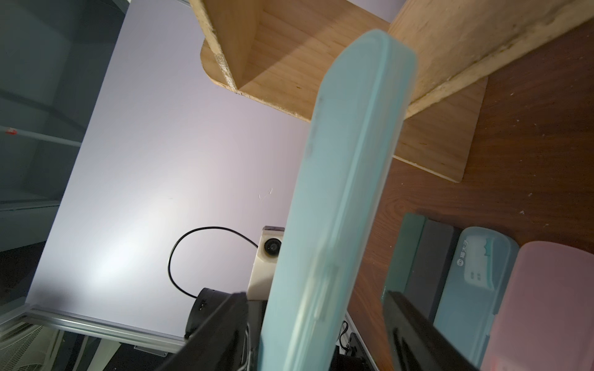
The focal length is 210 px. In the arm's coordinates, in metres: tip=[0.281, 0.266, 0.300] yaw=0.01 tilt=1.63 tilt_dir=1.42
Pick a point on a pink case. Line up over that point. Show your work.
Pink case: at (543, 323)
Going straight down, the gripper lands at: (340, 314)
Gap right in the image ≈ -0.025 m, after correcting for the viewing angle (in raw pixels, the point is right of the landing spot)
Gap up in the image ≈ 0.089 m, after correcting for the viewing angle (in raw pixels, the point is below the landing spot)
Image right, in the arm's axes = (cos(yaw), sin(yaw)) = (cos(0.01), sin(0.01)) = (1.000, 0.010)
Image up, in the arm's axes = (-sin(yaw), cos(yaw)) = (-0.010, 1.000)
Move = gap right × image right + gap up × image up = -0.025 × (1.000, 0.010) + 0.089 × (-0.010, 1.000) = (-0.026, 0.089) m
New position = tip + move = (0.281, 0.266) + (-0.026, 0.089) = (0.255, 0.355) m
Distance to move = √((-0.026)² + 0.089²) = 0.093 m
Lined up before moving (within 0.02 m)? 0.093 ≥ 0.02, so no
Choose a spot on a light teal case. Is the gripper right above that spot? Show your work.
Light teal case: at (485, 254)
Going straight down, the gripper lands at: (340, 314)
Gap right in the image ≈ -0.004 m
Gap up in the image ≈ 0.176 m
Image right, in the arm's axes = (cos(yaw), sin(yaw)) = (cos(0.01), sin(0.01)) = (1.000, 0.010)
Image up, in the arm's axes = (-sin(yaw), cos(yaw)) = (-0.010, 1.000)
Move = gap right × image right + gap up × image up = -0.004 × (1.000, 0.010) + 0.176 × (-0.010, 1.000) = (-0.006, 0.176) m
New position = tip + move = (0.281, 0.266) + (-0.006, 0.176) = (0.275, 0.442) m
Distance to move = √((-0.006)² + 0.176²) = 0.176 m
Lined up (within 0.02 m)? 0.176 ≥ 0.02, so no
